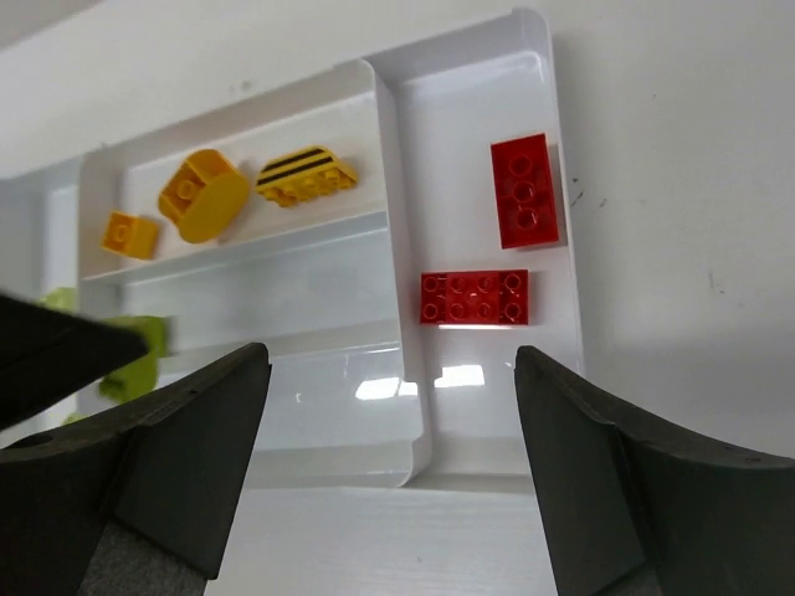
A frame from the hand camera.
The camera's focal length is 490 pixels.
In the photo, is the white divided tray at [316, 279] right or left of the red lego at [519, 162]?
left
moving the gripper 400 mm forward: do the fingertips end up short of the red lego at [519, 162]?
no
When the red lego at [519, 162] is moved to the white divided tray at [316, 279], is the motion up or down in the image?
down
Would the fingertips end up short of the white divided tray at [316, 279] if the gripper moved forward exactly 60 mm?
yes
